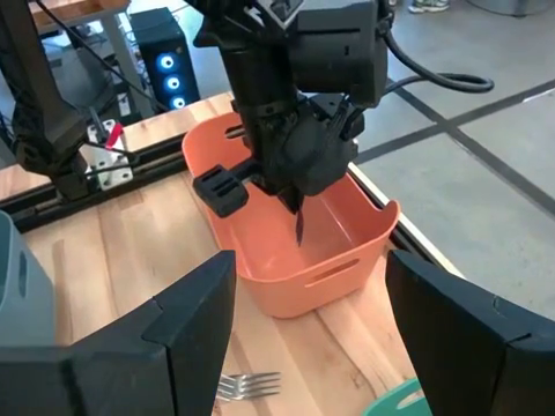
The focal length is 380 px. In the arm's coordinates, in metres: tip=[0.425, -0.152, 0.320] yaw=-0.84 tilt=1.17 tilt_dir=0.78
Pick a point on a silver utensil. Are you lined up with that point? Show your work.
Silver utensil: pixel (242, 386)
Where the gripper would land if it went straight down: below the picture
Error right in the picture ~ -0.089 m
Error up in the picture ~ 0.085 m
Picture right, in the arm's axes = (cos(yaw), sin(yaw)) = (cos(-0.84), sin(-0.84)) = (0.667, -0.745)
Picture up, in the arm's axes = (-sin(yaw), cos(yaw)) = (0.745, 0.667)
Move = error right * picture right + error up * picture up = -0.089 * (0.667, -0.745) + 0.085 * (0.745, 0.667) = (0.004, 0.123) m
Target = tip + move = (0.425, -0.152) + (0.004, 0.123) = (0.429, -0.029) m
Length of the move = sqrt(0.004**2 + 0.123**2) = 0.123 m
Lined up (within 0.02 m)? 0.123 >= 0.02, so no
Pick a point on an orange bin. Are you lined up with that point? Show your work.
Orange bin: pixel (295, 276)
Where the gripper would land if it went straight down: below the picture
Error right in the picture ~ -0.022 m
Error up in the picture ~ 0.135 m
Picture right, in the arm's axes = (cos(yaw), sin(yaw)) = (cos(-0.84), sin(-0.84)) = (0.667, -0.745)
Picture up, in the arm's axes = (-sin(yaw), cos(yaw)) = (0.745, 0.667)
Move = error right * picture right + error up * picture up = -0.022 * (0.667, -0.745) + 0.135 * (0.745, 0.667) = (0.086, 0.106) m
Target = tip + move = (0.425, -0.152) + (0.086, 0.106) = (0.511, -0.046) m
Length of the move = sqrt(0.086**2 + 0.106**2) = 0.136 m
Lined up (within 0.02 m)? 0.136 >= 0.02, so no
